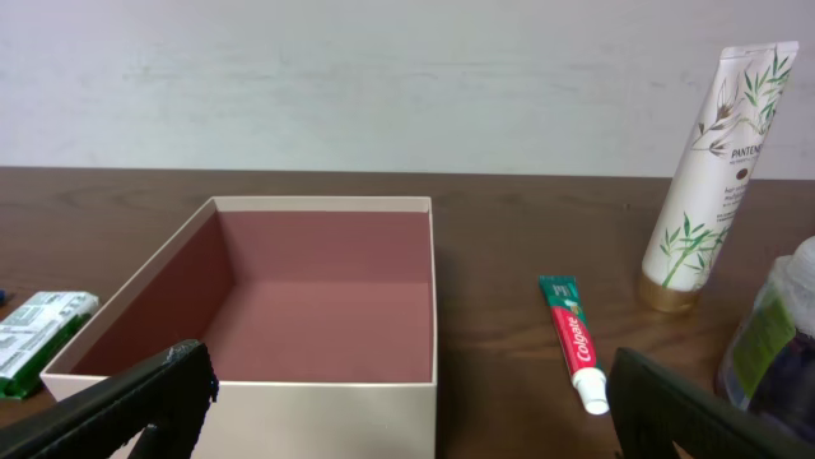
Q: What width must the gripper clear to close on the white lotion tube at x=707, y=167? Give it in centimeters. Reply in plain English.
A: Edge to edge, the white lotion tube at x=707, y=167 spans 5.1 cm.
